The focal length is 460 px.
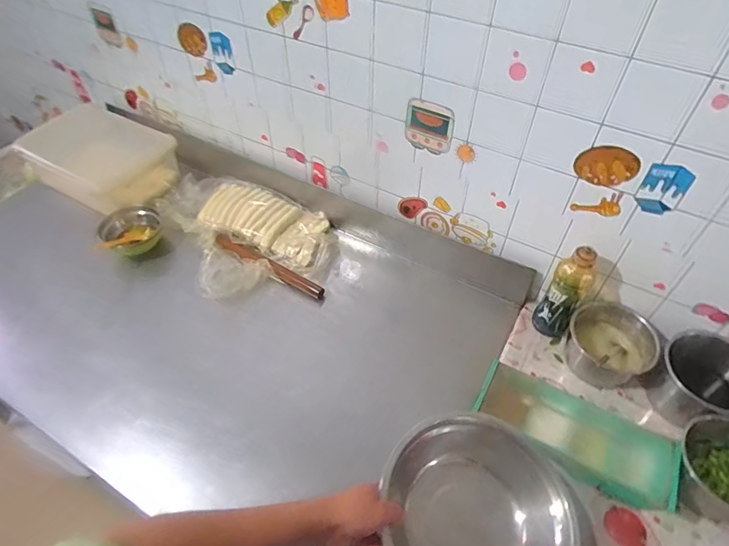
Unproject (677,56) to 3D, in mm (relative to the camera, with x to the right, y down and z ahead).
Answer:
(401, -278, 594)

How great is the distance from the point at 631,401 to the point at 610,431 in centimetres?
14.0

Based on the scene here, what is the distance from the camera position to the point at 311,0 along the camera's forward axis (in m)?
0.802

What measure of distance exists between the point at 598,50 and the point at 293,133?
67.8 centimetres

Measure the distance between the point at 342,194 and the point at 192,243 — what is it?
1.253 ft

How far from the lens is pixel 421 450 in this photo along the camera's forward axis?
23.88 inches

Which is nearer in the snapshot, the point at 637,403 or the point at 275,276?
the point at 637,403

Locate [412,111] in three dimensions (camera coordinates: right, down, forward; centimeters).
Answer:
(8.9, -30.1, 86.2)

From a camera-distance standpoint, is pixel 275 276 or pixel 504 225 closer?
pixel 504 225

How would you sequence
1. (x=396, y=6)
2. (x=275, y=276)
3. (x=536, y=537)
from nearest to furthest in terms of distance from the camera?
1. (x=536, y=537)
2. (x=396, y=6)
3. (x=275, y=276)

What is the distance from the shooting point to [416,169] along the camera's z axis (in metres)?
0.947

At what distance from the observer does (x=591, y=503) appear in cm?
74.2

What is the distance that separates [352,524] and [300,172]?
86.8 cm

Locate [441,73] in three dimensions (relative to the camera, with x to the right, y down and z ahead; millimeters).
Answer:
(130, -334, 774)

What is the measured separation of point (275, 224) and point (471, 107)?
55.4 cm

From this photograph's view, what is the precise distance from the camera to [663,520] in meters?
0.726

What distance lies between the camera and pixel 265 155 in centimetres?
118.2

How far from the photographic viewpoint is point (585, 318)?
35.00 inches

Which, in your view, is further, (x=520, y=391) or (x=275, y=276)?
(x=275, y=276)

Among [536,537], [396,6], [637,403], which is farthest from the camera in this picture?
[637,403]

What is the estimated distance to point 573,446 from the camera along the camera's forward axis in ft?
2.433

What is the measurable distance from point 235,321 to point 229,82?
1.788 ft

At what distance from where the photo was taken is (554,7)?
0.626 meters
